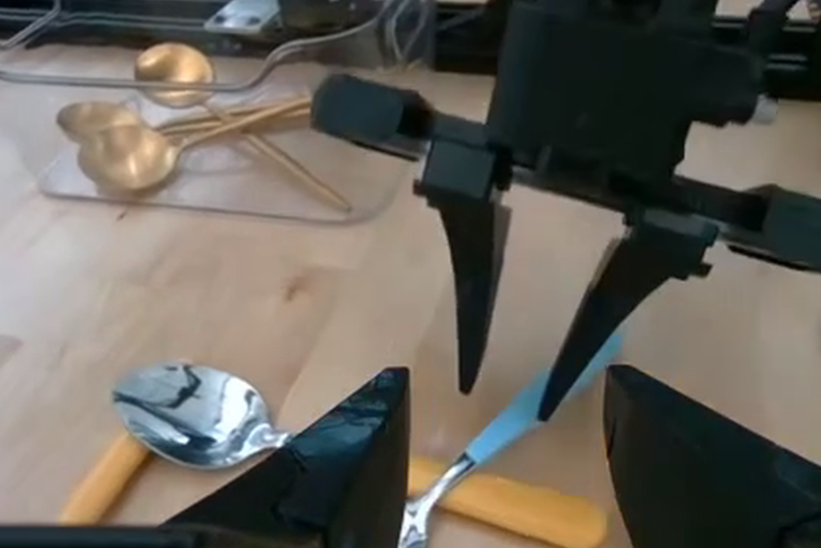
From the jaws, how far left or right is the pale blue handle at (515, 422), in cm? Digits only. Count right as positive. +1.9
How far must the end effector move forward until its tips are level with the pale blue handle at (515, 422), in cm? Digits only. 11.8
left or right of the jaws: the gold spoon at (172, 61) left
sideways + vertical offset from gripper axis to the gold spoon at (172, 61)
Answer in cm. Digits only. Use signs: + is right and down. -19.0, -5.6
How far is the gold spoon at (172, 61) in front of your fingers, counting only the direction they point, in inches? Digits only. 13.8
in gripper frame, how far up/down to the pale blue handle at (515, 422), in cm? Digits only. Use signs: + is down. +7.7
